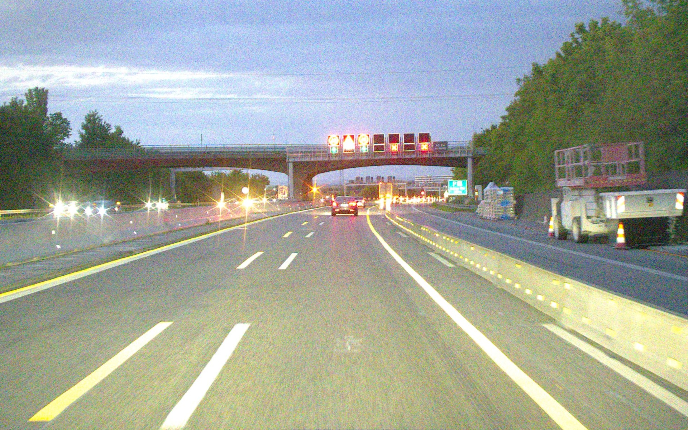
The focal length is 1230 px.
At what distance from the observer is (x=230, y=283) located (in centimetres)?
2089

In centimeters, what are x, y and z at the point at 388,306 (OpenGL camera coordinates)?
(63, -129, -1665)

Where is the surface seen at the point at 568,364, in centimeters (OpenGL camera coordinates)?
(202, -137, -1096)

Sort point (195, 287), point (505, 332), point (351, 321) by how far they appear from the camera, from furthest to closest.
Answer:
point (195, 287), point (351, 321), point (505, 332)

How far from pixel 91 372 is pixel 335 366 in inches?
83.3

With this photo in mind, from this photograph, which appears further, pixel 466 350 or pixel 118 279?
pixel 118 279

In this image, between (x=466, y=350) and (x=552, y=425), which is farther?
(x=466, y=350)

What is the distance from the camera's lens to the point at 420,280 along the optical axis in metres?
21.7

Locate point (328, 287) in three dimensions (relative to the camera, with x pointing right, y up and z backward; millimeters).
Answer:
(-214, -1245, -19972)

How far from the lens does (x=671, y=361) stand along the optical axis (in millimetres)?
9889

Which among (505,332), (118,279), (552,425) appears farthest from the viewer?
(118,279)

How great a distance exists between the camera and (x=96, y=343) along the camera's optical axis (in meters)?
12.5

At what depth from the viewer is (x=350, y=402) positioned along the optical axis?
8.99 metres

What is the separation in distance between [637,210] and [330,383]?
2437 cm

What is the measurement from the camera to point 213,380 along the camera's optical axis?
10080 mm

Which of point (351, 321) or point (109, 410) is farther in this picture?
point (351, 321)

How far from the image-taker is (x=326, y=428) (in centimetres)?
802

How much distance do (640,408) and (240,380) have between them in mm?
3267

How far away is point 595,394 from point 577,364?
1.56 metres

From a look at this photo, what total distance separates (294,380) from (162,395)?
125 cm

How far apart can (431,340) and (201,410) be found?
14.9 feet

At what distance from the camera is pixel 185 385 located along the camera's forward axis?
9.87 meters

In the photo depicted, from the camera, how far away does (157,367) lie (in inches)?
424
